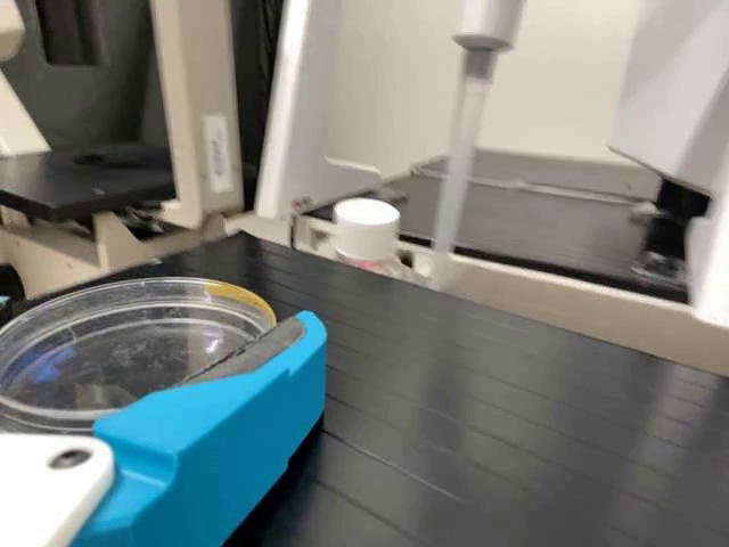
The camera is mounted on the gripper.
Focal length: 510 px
### What distance is point [228, 88] from the camera at? Use cm.
35.5 centimeters.

### What distance is point [473, 474] from the camera at? Use cm.
16.2 centimeters.

### What distance is point [334, 383] from the camera at? Use cm.
20.4 centimeters.

